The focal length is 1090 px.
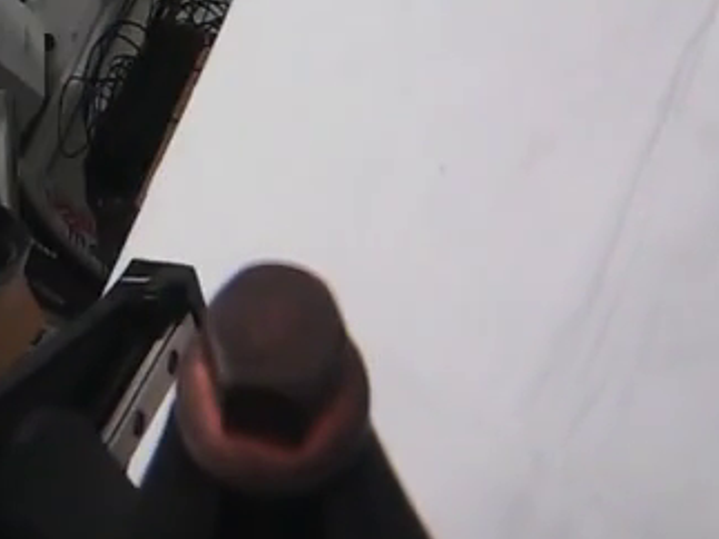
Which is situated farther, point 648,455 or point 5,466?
point 648,455

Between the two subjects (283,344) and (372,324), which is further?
(372,324)

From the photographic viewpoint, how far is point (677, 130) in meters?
0.389

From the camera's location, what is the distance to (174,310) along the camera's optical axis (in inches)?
9.28

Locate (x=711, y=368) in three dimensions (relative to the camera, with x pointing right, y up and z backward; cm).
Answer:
(10.7, -2.9, -35.1)

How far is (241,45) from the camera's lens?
63.7 cm

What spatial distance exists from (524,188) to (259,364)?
354mm

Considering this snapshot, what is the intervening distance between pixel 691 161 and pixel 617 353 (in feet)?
0.228

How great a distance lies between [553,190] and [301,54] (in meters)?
0.213

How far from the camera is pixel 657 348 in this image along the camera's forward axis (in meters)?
0.366

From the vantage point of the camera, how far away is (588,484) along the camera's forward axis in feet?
1.214

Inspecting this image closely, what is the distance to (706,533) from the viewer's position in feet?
1.110

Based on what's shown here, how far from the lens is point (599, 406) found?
37.5 centimetres

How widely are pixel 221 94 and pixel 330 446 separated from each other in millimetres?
558

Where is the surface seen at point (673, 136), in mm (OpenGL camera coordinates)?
(109, 47, -390)

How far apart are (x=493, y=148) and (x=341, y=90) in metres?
0.120

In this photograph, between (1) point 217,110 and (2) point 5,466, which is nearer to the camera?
(2) point 5,466

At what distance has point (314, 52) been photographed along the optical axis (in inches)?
22.77

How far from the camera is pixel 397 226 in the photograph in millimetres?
479

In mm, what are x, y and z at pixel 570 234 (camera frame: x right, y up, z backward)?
(77, 13, -408)

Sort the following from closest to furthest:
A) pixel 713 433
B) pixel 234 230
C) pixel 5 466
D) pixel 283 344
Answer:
pixel 283 344
pixel 5 466
pixel 713 433
pixel 234 230

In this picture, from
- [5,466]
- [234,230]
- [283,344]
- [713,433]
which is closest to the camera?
[283,344]

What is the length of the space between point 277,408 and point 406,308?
0.370m
